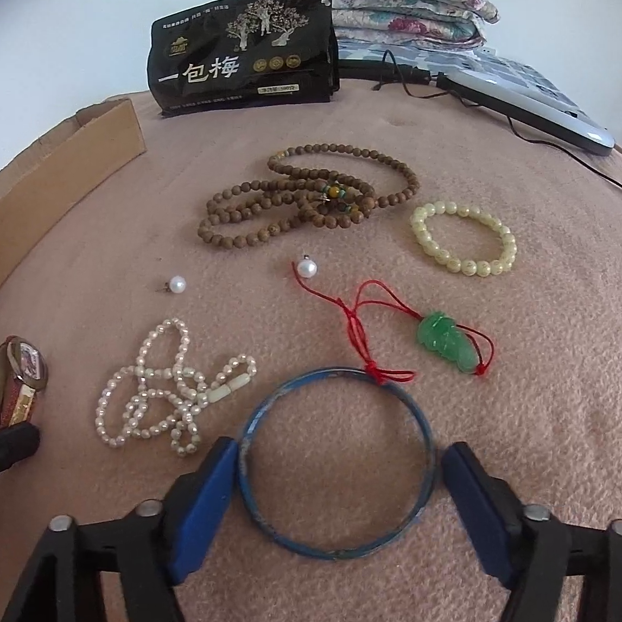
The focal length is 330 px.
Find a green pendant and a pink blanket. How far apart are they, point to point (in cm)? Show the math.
Green pendant: pixel (439, 333), depth ≈ 13.3 cm
Pink blanket: pixel (608, 407), depth ≈ 11.7 cm
Difference in the image plane ≈ 9.1 cm
Depth difference = 13.3 − 11.7 = 1.6 cm
Straight-line distance = √(difference in the image plane² + depth difference²) = √(9.1² + 1.6²) = 9.2 cm
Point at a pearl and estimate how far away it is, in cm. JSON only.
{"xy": [307, 267], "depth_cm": 14.8}
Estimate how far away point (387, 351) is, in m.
0.133
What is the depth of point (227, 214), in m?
0.171
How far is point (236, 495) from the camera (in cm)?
10.5
